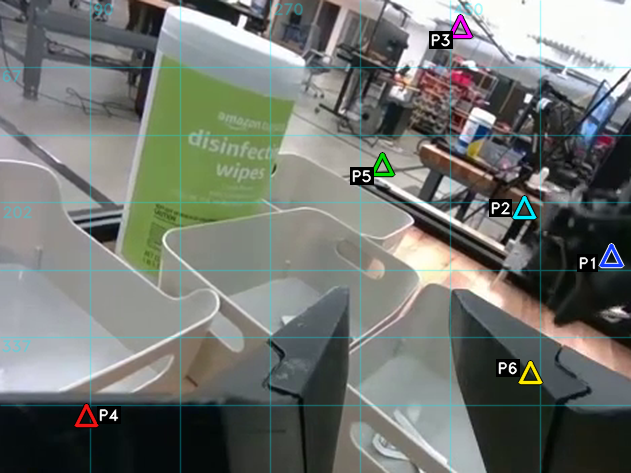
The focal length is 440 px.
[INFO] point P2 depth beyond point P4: 1.7 m
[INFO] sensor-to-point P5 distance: 4.1 m
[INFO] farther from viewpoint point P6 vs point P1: point P1
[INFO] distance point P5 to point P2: 2.5 m
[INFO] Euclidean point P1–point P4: 0.4 m
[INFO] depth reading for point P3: 4.6 m
